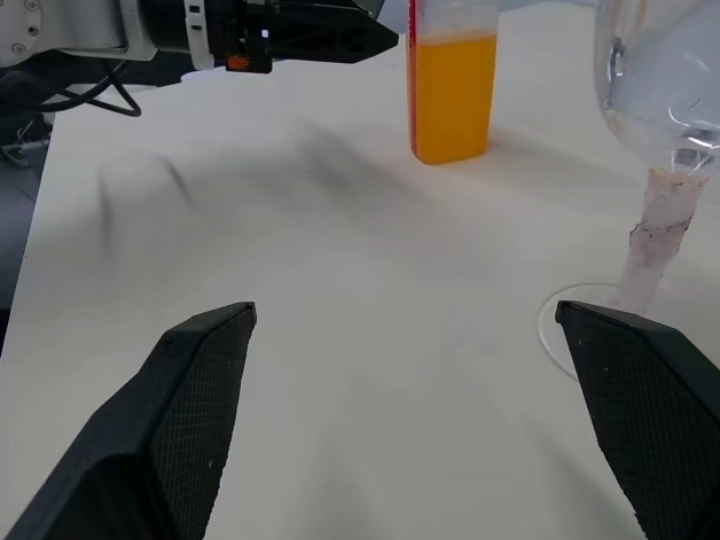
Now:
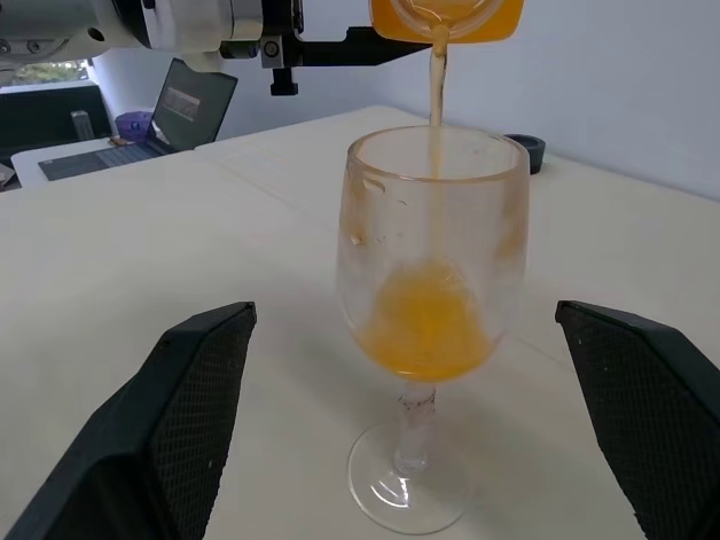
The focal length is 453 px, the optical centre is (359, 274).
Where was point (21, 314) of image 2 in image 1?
[188, 173]
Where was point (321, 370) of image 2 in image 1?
[496, 237]
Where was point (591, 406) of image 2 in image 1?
on the gripper
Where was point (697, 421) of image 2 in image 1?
on the gripper
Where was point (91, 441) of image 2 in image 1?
on the gripper
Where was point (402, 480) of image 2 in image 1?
hidden
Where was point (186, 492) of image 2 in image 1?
on the gripper
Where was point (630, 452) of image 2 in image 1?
on the gripper
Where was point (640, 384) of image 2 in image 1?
on the gripper
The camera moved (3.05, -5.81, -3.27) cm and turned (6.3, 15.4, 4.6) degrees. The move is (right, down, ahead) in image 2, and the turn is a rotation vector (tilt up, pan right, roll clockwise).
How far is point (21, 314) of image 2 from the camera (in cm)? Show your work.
In image 1: (188, 173)
Lens distortion: small
Corrected for the turn = (188, 173) rotated by (-6.3, -15.4, -4.6) degrees = (27, 234)
Disparity in y = 234 − 314 = -80 px
Pixels from centre = 234 − 274 = -40 px
Depth = (focal length × move down − pixels from centre × move ahead) / disparity = (453 × (-5.81) − (-40) × (-3.27)) / (-80) = (-2631.93 − 130.8) / (-80) = -2762.73 / (-80) = 34.5 cm
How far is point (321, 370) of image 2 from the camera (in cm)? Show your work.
In image 1: (496, 237)
Lens distortion: small
Corrected for the turn = (496, 237) rotated by (-6.3, -15.4, -4.6) degrees = (369, 282)
Disparity in y = 282 − 370 = -88 px
Pixels from centre = 282 − 274 = 8 px
Depth = (focal length × move down − pixels from centre × move ahead) / disparity = (453 × (-5.81) − 8 × (-3.27)) / (-88) = (-2631.93 − (-26.16)) / (-88) = -2605.77 / (-88) = 29.6 cm
